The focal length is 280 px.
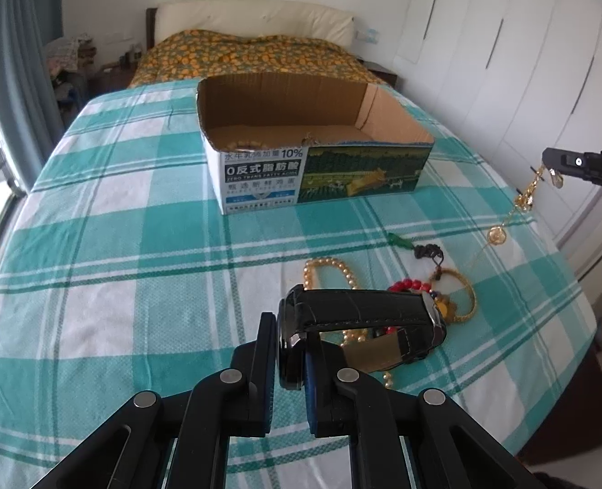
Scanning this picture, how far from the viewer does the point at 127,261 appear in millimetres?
234

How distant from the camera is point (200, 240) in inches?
10.48

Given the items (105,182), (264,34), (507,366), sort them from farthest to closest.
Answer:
(264,34) > (105,182) > (507,366)

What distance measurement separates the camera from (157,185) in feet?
1.011

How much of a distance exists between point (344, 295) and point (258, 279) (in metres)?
0.156

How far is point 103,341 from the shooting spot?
0.180 m

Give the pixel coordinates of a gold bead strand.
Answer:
(308, 275)

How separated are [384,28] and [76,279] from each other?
3091 mm

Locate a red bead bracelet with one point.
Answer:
(409, 286)

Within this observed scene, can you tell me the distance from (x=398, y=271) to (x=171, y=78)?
171.9cm

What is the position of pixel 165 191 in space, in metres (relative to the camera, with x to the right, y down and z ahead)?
(-0.161, -0.065, 0.304)

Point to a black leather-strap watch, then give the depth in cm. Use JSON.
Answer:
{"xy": [361, 312], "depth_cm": 9.7}

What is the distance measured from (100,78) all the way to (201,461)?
2498 millimetres

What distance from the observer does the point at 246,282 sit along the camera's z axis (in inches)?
9.66

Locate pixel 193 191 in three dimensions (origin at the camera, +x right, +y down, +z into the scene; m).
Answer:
(-0.127, -0.063, 0.310)

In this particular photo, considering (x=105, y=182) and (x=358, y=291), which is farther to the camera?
(x=105, y=182)

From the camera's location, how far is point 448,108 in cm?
198.4

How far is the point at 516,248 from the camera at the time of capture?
1.156 ft

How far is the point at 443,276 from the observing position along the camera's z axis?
0.288 meters

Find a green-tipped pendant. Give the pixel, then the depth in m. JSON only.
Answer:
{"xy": [420, 251], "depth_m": 0.293}

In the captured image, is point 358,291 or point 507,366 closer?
point 358,291
